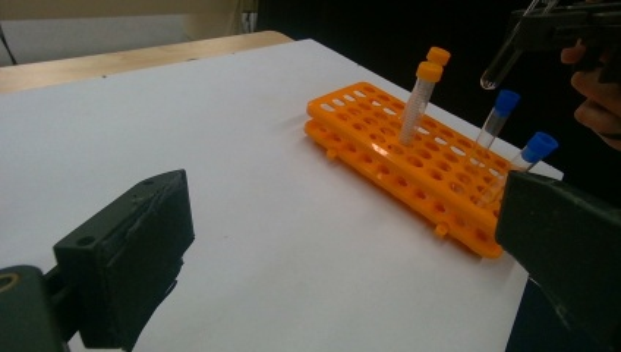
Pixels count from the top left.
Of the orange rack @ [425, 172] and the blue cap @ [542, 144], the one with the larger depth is the orange rack.
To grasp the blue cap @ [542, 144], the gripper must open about 1.6cm.
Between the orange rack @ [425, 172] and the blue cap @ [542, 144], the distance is 9.7cm.
